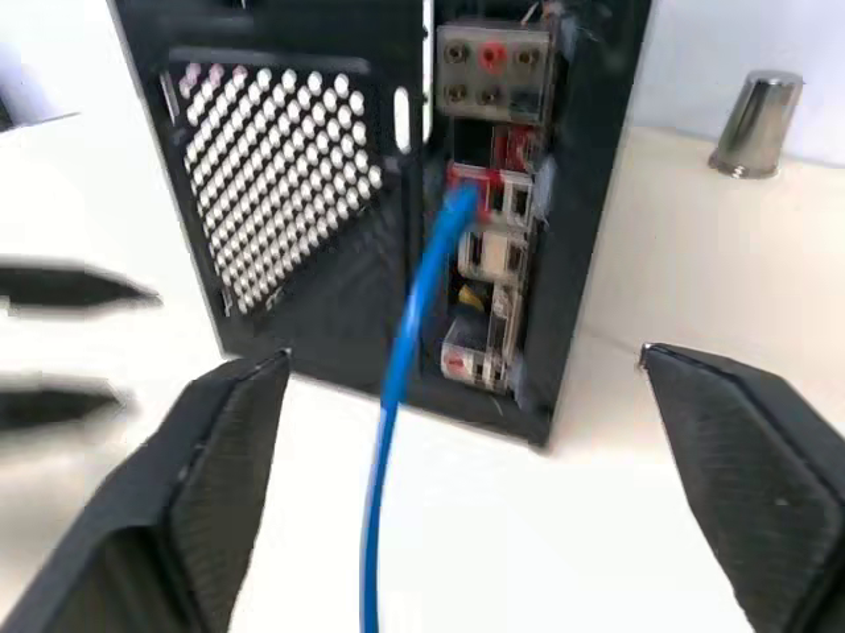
**What is the 3D position of the port relative to the camera, given as x, y, z in centimeters with axes x right, y down, z forward?**
(2.2, -4.8, 19.0)

**Where in 3D space is the metal cylinder, relative to the camera? Use the camera axes x right, y down, z forward and give the answer in centimeters.**
(29.2, -16.8, 44.4)

